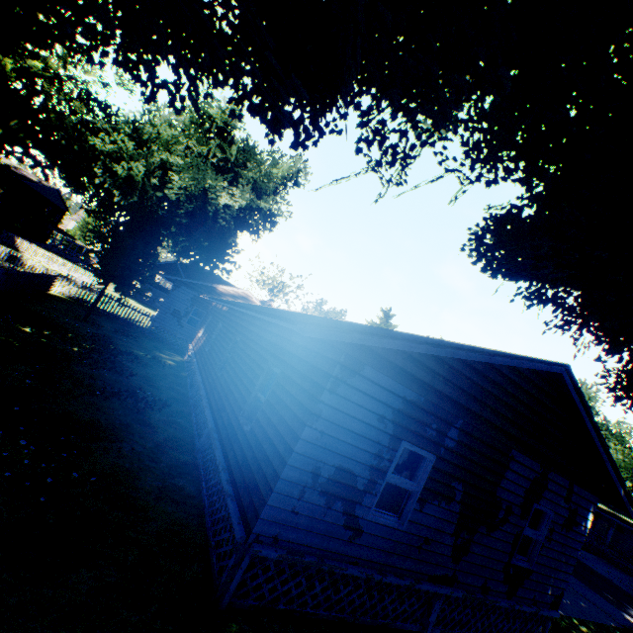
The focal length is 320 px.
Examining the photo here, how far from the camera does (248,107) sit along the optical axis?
712 centimetres

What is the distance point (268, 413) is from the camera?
675 centimetres

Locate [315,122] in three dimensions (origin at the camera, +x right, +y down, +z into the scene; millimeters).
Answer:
(-36, -4716, 7680)

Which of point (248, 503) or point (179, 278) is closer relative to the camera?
point (248, 503)

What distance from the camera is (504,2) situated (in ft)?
17.7

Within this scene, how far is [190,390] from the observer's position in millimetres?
15266

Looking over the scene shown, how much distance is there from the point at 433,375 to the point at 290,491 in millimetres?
3481

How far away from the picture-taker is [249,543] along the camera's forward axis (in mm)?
5094

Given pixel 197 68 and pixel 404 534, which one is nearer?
pixel 197 68

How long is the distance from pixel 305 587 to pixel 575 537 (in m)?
8.56

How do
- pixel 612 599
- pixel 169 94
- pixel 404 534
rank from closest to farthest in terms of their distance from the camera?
pixel 169 94, pixel 404 534, pixel 612 599

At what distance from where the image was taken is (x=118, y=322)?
891 inches

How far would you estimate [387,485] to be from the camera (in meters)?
13.2

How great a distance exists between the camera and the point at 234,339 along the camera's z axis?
12672 millimetres

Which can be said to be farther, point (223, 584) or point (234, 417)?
point (234, 417)

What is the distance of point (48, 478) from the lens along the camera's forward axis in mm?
5691

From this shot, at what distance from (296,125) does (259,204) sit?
34074 mm

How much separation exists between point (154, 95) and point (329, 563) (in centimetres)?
901

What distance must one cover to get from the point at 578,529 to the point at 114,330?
2328cm

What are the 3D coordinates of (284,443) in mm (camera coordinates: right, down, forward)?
(-572, 2260, 5629)

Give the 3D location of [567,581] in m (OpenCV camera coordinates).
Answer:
(7.27, 7.67, 9.17)

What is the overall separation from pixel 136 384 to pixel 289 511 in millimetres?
10006

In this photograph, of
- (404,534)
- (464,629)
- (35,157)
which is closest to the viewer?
(404,534)
